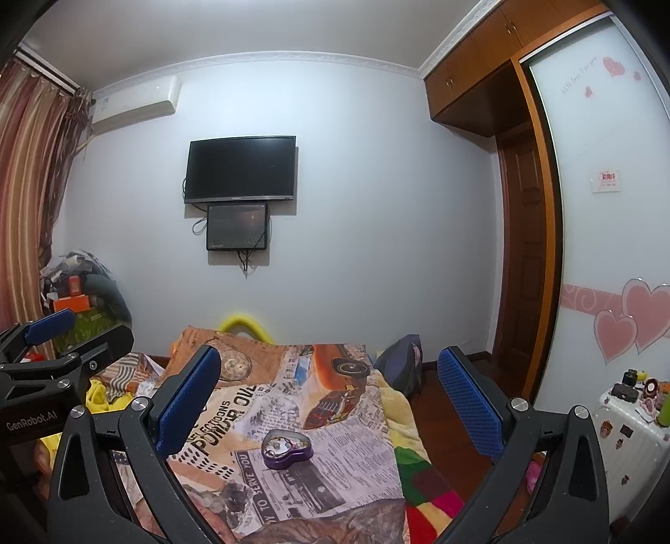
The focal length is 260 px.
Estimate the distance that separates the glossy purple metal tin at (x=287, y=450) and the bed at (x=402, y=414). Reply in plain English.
Looks like 1.2 feet.
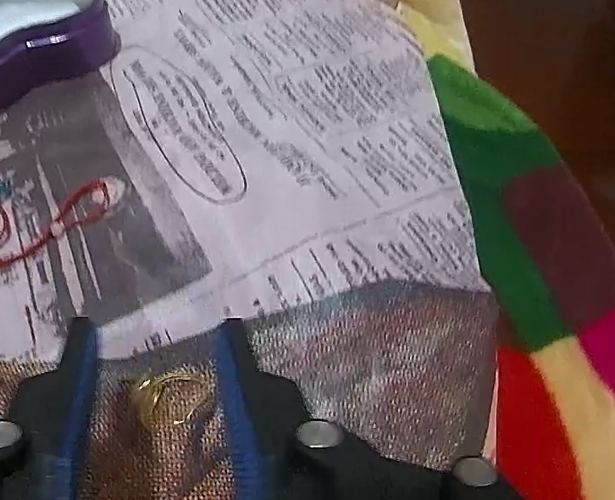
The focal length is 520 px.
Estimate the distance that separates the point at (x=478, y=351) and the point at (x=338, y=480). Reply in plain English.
Looks like 0.3 feet.
